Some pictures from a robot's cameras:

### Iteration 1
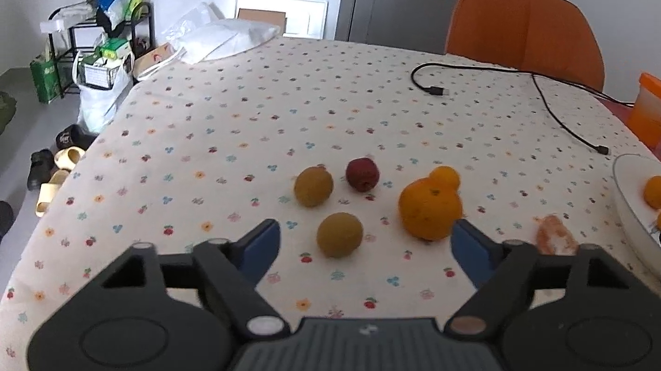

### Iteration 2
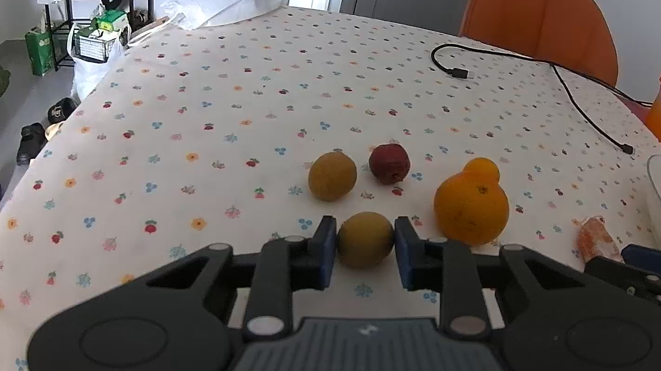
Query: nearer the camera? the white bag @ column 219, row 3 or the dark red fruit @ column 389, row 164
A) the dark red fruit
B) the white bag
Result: A) the dark red fruit
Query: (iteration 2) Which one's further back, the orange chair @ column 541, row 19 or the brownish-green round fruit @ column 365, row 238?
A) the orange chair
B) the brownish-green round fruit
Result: A) the orange chair
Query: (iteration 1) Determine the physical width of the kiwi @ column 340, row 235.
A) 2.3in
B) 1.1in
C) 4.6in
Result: B) 1.1in
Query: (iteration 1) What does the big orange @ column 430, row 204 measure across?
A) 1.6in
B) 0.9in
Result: A) 1.6in
